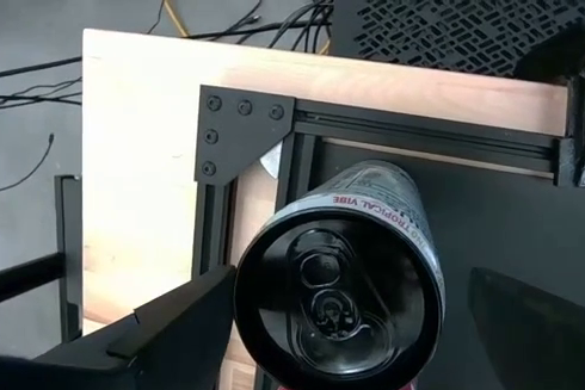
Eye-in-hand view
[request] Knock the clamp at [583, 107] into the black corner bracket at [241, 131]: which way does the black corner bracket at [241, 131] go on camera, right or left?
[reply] Left
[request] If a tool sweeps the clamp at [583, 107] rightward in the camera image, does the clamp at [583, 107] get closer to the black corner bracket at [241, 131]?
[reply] No
